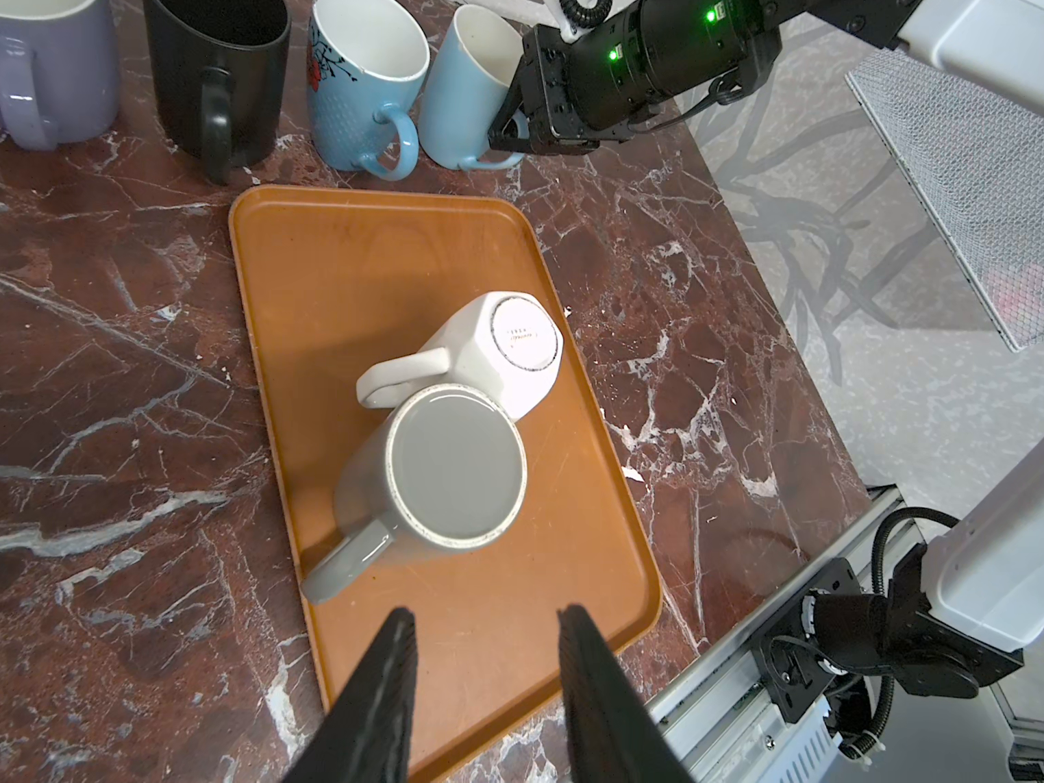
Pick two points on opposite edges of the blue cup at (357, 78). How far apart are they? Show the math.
Physical size ~ 7.8 cm
Endpoints: (307, 73), (421, 86)
Apparent size = sqrt((421 - 307)**2 + (86 - 73)**2) = 115 px
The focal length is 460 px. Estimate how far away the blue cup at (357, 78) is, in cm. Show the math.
Distance from the camera = focal length * physical size / apparent size = 460 * 7.8 / 115 = 31.2 cm
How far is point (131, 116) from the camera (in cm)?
32.6
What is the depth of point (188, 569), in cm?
25.4
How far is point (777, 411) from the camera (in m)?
0.58
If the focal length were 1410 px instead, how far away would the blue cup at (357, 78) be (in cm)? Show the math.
Distance from the camera = focal length * physical size / apparent size = 1410 * 7.8 / 115 = 95.6 cm
